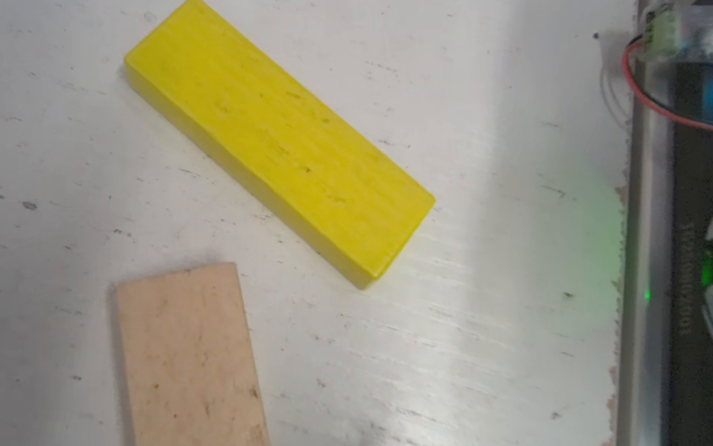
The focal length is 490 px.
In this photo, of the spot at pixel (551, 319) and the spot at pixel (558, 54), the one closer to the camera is the spot at pixel (551, 319).
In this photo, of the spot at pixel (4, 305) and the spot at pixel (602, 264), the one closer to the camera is the spot at pixel (4, 305).
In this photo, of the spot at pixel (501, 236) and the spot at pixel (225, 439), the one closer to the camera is the spot at pixel (225, 439).
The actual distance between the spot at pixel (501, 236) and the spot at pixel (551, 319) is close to 0.024m.
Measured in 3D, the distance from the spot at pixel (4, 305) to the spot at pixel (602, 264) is 0.162m.
